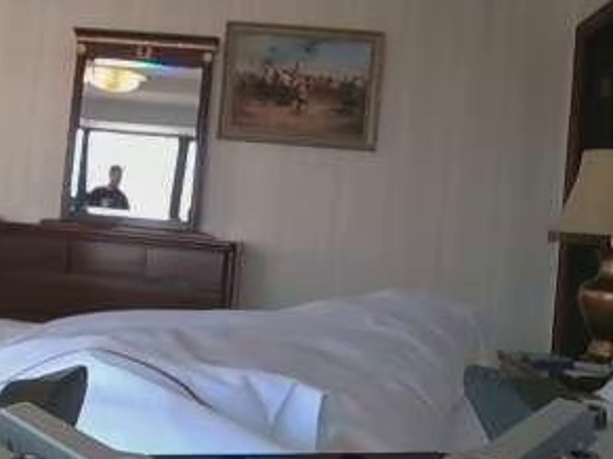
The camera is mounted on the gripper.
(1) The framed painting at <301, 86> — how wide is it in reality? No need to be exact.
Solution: 78 centimetres
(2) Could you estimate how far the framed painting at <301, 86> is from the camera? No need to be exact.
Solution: 420 centimetres
